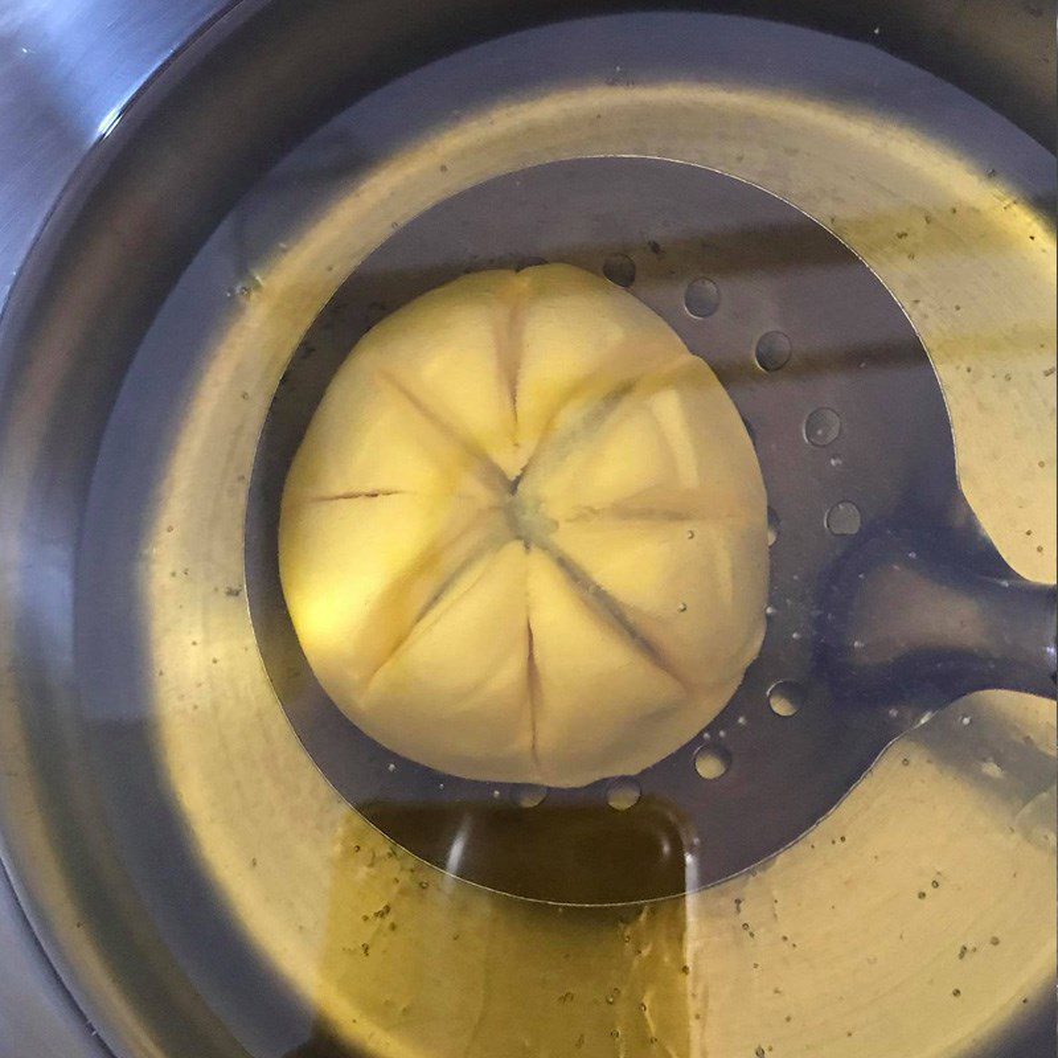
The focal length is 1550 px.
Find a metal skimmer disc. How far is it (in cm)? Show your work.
Position in the image: (817, 486)
Edge pixels: (574, 898), (722, 173)
Apparent size = √((722 - 574)² + (898 - 173)²) = 740 px
True size ≈ 10.2 cm
Depth = focal length × true size / apparent size = 1550 × 10.2 / 740 = 21.4 cm
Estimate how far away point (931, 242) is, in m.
0.217
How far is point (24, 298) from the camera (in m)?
0.206
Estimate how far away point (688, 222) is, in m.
0.217
